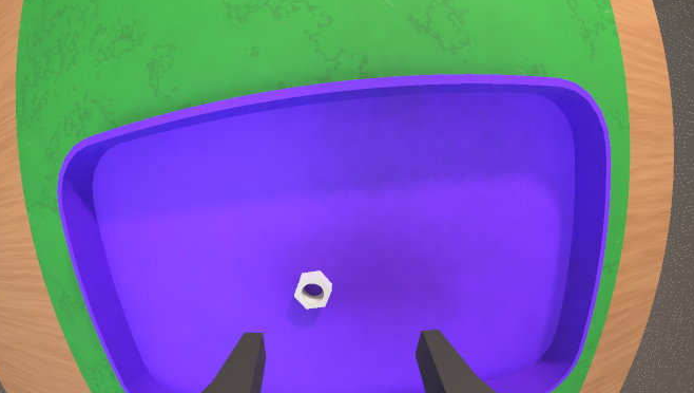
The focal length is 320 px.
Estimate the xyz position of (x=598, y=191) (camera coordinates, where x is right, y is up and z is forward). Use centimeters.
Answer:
(13.0, 0.5, 12.9)

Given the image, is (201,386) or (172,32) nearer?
(172,32)

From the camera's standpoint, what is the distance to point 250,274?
15.4cm

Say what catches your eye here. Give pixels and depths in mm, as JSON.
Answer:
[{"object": "nut", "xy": [309, 298], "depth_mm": 152}, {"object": "tray", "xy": [360, 211], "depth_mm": 149}]

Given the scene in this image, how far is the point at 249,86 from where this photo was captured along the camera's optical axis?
0.464ft

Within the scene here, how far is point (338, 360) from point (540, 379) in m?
0.132

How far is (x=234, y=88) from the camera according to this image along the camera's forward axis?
0.141 m

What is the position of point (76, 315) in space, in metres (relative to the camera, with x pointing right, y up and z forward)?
(-0.197, -0.085, 0.161)

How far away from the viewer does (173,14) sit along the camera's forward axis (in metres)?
0.133

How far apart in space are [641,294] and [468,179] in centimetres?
19.4

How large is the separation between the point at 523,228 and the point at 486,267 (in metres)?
0.029

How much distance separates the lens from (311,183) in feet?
0.482

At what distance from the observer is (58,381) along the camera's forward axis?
0.572 feet

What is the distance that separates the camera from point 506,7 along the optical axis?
0.136 meters

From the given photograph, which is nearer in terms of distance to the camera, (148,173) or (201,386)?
(148,173)

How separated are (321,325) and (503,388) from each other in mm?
125

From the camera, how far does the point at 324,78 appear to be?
0.142 metres
